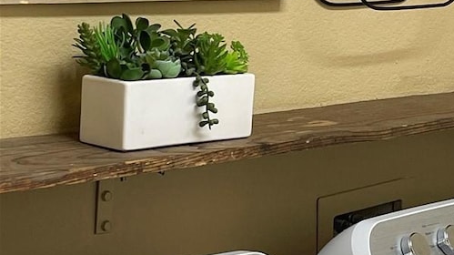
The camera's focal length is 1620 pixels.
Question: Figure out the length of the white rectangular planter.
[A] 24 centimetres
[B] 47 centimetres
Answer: [A]

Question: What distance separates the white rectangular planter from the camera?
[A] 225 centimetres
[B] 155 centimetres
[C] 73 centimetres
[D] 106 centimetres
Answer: [A]

